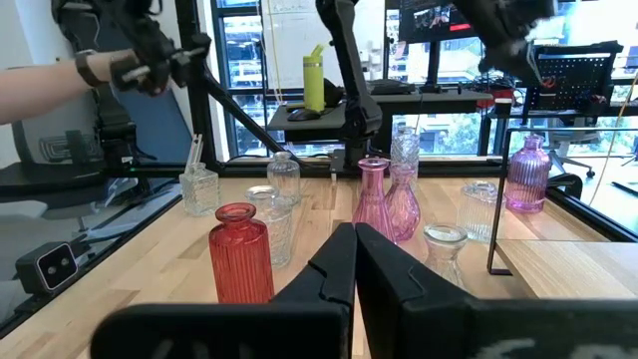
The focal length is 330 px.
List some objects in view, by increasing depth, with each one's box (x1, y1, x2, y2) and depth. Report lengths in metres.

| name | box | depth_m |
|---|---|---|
| clear glass jar | [424, 224, 468, 289] | 0.265 |
| red glass vase | [209, 203, 274, 303] | 0.273 |
| wooden board | [497, 240, 638, 299] | 0.331 |
| black camera device | [15, 242, 78, 295] | 0.365 |
| clear glass vase | [245, 185, 292, 268] | 0.407 |
| wooden board | [0, 179, 604, 359] | 0.448 |
| clear glass vase | [391, 126, 419, 190] | 0.464 |
| purple glass vase | [386, 164, 421, 242] | 0.468 |
| clear glass jar | [457, 180, 497, 242] | 0.474 |
| purple glass vase | [504, 135, 551, 213] | 0.550 |
| clear glass jar | [179, 163, 221, 216] | 0.590 |
| black computer mouse | [287, 109, 321, 122] | 1.176 |
| green tumbler | [303, 56, 325, 112] | 1.212 |
| black office chair | [522, 41, 623, 178] | 2.194 |

